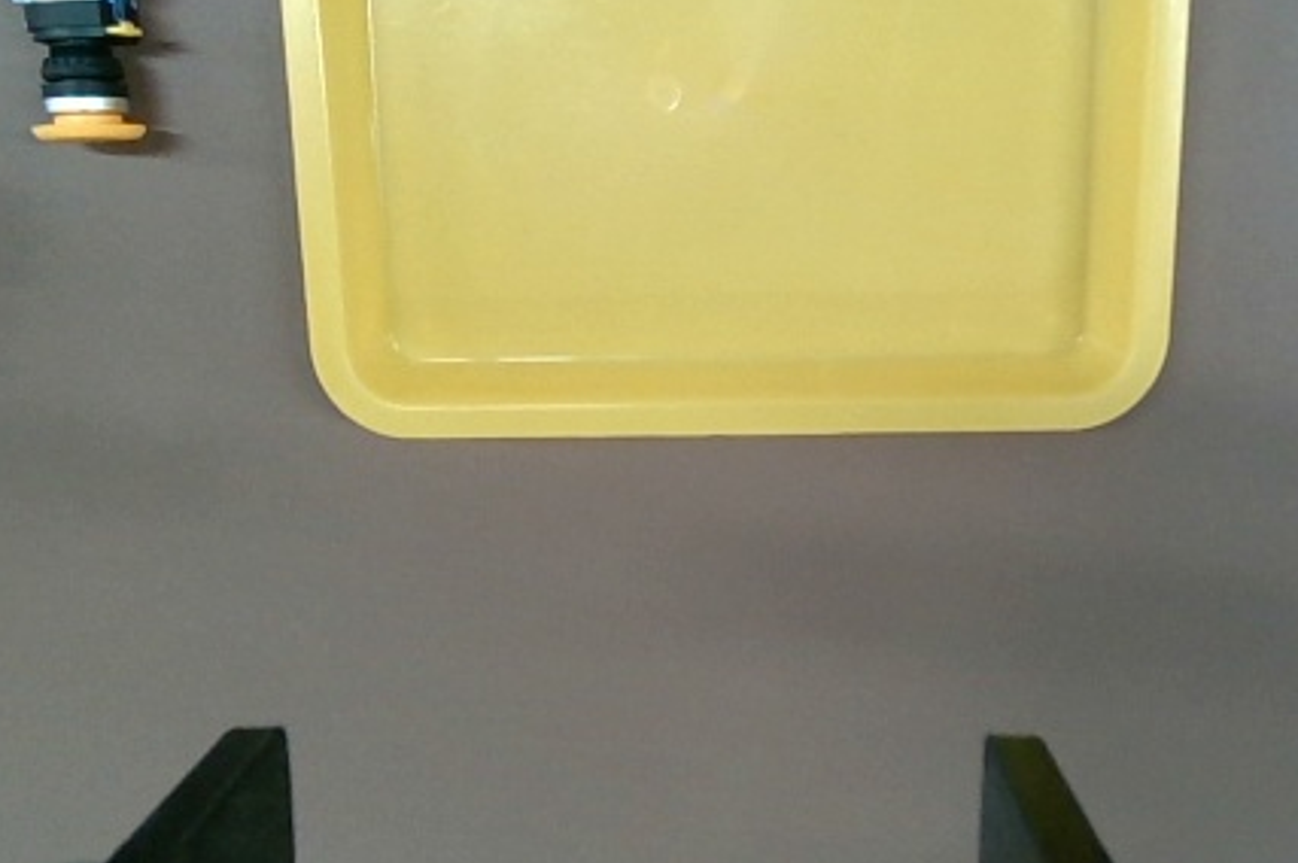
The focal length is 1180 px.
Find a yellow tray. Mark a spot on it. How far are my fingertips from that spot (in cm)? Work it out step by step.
Where the fingertips would meet: at (647, 761), depth ≈ 16.4 cm
Yellow tray: at (737, 71), depth ≈ 46.3 cm
Ahead = object depth − fingertip depth = 46.3 − 16.4 = 29.9 cm
Right of the fingertips ≈ 1.5 cm
Down from the fingertips ≈ -16.3 cm
Distance = √(ahead² + right² + down²) = √(29.9² + 1.5² + (-16.3)²) = 34.1 cm
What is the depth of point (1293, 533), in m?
0.501
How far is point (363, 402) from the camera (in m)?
0.466
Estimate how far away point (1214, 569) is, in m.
0.504
